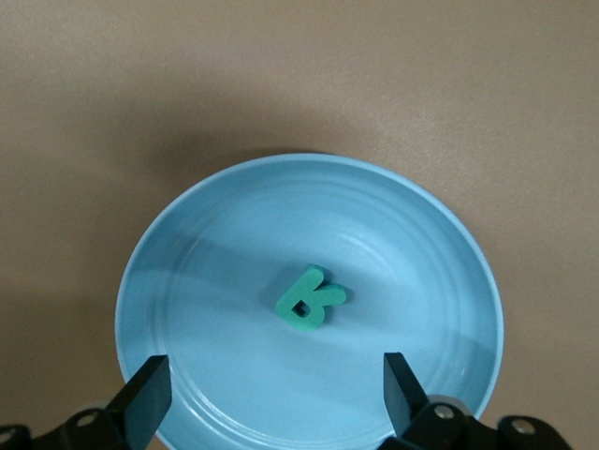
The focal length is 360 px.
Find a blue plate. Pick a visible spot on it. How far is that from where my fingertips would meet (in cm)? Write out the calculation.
Where the fingertips would meet: pixel (277, 358), depth ≈ 16.4 cm
Blue plate: pixel (235, 244), depth ≈ 19.4 cm
Ahead = object depth - fingertip depth = 19.4 - 16.4 = 3.0 cm
Right of the fingertips ≈ -2.4 cm
Down from the fingertips ≈ -5.0 cm
Total distance = √(ahead² + right² + down²) = √(3.0² + (-2.4)² + (-5.0)²) = 6.3 cm
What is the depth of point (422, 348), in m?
0.203
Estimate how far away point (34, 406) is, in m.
0.227
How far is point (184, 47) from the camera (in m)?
0.177
